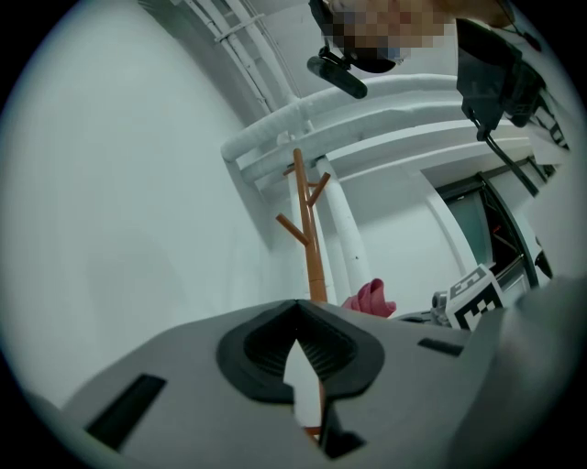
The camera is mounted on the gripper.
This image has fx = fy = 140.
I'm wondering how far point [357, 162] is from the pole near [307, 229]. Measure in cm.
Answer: ~80.7 centimeters.
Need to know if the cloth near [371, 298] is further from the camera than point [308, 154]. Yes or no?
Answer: No.
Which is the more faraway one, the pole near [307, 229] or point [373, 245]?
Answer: Point [373, 245].
